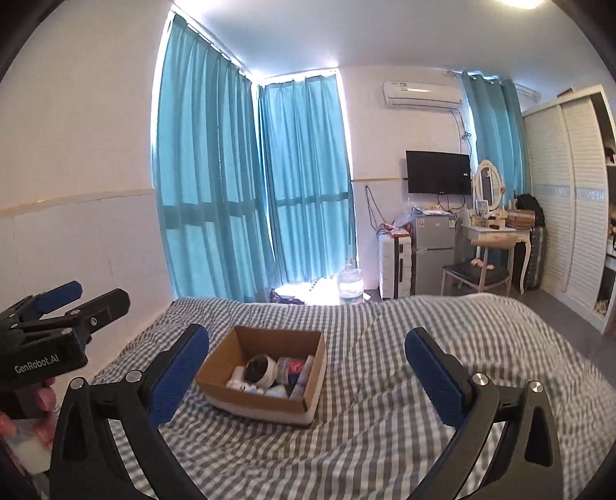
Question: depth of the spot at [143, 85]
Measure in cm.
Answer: 70

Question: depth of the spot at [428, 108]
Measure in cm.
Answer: 192

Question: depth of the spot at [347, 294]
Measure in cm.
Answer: 189

